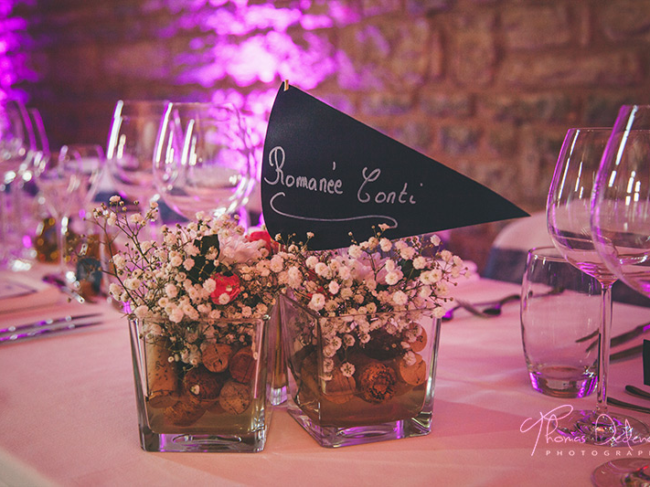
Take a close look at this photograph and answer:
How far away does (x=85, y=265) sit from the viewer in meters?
0.93

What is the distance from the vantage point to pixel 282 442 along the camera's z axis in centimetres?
71

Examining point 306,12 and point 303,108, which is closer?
point 303,108

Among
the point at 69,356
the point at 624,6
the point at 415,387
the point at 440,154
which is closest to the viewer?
the point at 415,387

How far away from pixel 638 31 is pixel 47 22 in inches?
157

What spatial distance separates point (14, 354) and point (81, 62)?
13.1ft

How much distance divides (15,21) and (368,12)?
10.6ft

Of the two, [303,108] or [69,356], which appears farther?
[69,356]

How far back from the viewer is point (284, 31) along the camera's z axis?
3.44 metres

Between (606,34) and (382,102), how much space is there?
1.01 m

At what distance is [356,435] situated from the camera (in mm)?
698

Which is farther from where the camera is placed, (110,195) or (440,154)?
(440,154)

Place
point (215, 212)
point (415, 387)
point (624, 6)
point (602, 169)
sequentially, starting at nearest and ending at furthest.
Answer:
point (602, 169) < point (415, 387) < point (215, 212) < point (624, 6)

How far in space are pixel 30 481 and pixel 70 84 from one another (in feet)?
14.7

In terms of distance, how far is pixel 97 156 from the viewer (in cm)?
160

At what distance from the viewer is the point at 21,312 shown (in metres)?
1.24

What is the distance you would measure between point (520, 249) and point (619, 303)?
52 centimetres

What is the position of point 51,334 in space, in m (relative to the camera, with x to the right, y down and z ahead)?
(-0.44, 0.15, 1.10)

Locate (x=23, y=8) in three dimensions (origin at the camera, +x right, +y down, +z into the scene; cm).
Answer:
(-218, -170, 491)

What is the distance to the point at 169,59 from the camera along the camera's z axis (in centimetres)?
401

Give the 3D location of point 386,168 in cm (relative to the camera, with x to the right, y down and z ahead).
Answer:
(7, -9, 78)

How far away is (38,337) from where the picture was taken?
1.09 meters

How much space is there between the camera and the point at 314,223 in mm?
804
